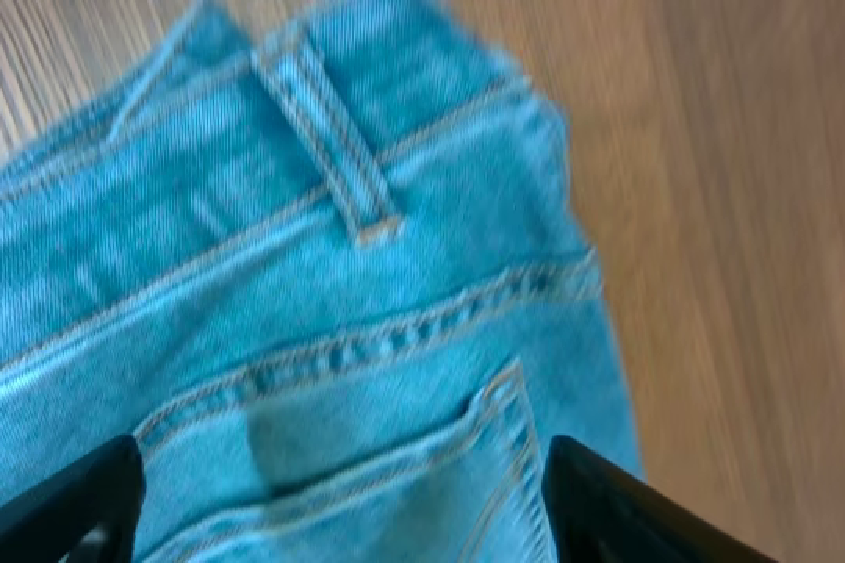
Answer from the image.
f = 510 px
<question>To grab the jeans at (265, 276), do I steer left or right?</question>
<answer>left</answer>
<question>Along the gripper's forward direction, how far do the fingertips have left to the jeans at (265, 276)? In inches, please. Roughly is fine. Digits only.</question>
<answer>4</answer>
